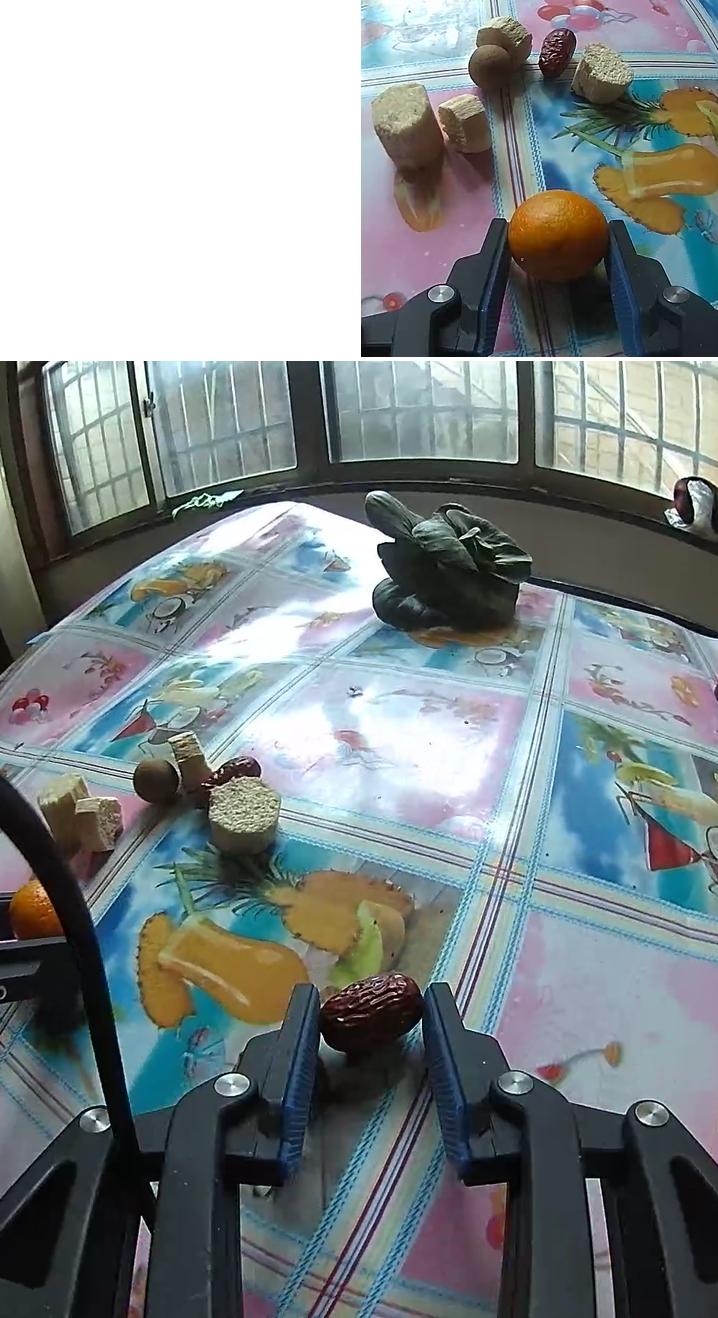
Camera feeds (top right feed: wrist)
Measure the width of the orange near (558, 234) from the image. Report lengths in m.
0.032

Figure out whether the round brown fruit near (490, 67) or the orange near (558, 234) is nearer the camera.
orange

